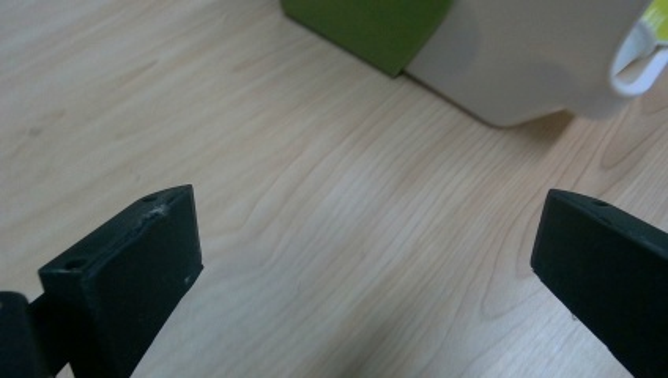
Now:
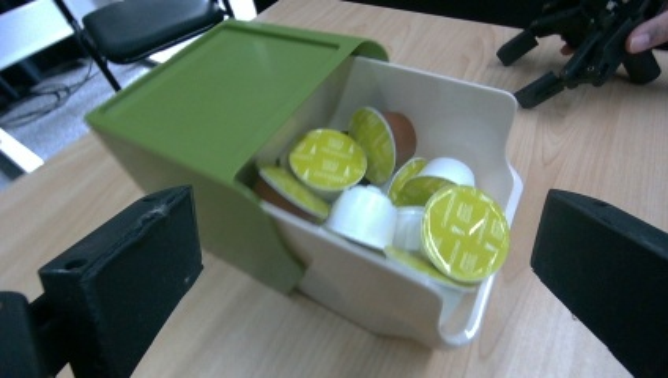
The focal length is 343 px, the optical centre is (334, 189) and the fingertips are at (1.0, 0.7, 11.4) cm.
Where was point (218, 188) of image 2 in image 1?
out of view
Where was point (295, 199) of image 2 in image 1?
out of view
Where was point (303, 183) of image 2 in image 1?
out of view
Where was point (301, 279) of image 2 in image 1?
[422, 47]
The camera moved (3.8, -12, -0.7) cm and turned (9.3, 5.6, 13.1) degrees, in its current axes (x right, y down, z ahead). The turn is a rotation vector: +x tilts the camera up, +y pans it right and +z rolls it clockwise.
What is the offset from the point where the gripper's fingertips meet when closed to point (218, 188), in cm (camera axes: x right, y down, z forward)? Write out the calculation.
In image 1: out of view, so can't triangulate
Depth by eye ≈ 16.7 cm
Right of the camera = (x − centre x) × depth / focal length = (218 − 334) × 16.7 / 343 = -5.6 cm
Down from the camera = (y − centre y) × depth / focal length = (188 − 189) × 16.7 / 343 = 0.0 cm
From the fingertips = (right, down, depth) − fingertips = (-5.6, 0.0, 16.7) − (1.0, 0.7, 11.4) = (-6.6, -0.7, 5.3) cm
If I closed now, would that point be between the fingertips? no
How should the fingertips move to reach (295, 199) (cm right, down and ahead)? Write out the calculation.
In image 1: out of view, so can't triangulate
Depth by eye ≈ 20.0 cm
Right of the camera = (x − centre x) × depth / focal length = (295 − 334) × 20.0 / 343 = -2.3 cm
Down from the camera = (y − centre y) × depth / focal length = (199 − 189) × 20.0 / 343 = 0.6 cm
From the fingertips = (right, down, depth) − fingertips = (-2.3, 0.6, 20.0) − (1.0, 0.7, 11.4) = (-3.3, -0.1, 8.6) cm
If I closed now, would that point be between the fingertips? no
